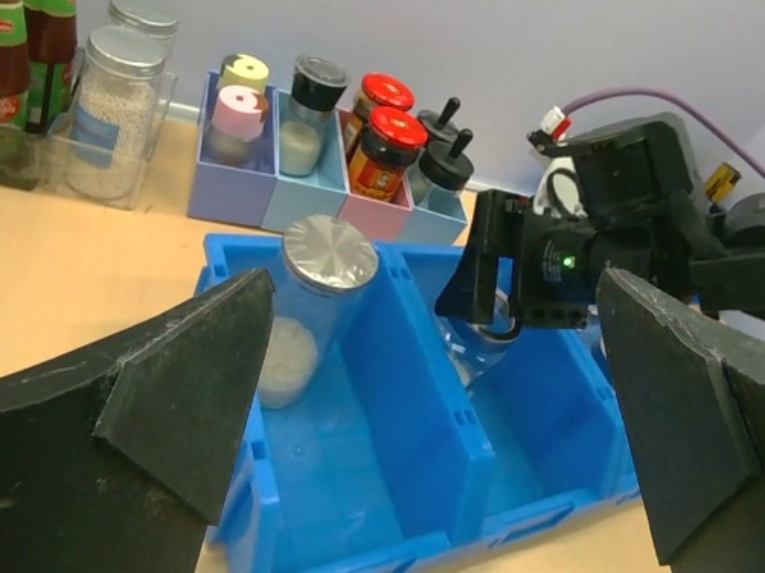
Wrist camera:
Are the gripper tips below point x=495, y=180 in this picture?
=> Yep
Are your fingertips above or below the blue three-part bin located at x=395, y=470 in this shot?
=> Above
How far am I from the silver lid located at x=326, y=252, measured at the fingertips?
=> 26.9 cm
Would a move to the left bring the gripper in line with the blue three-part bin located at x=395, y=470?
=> Yep
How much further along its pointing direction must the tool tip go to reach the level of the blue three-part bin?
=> 5.5 cm
